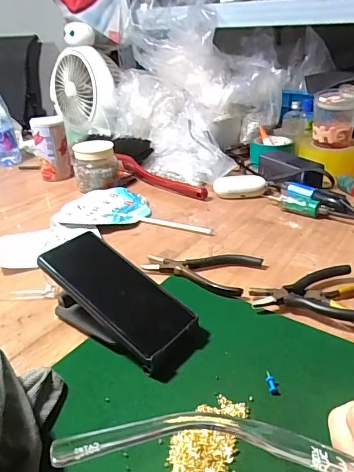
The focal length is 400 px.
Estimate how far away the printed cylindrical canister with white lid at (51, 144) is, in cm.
84.5
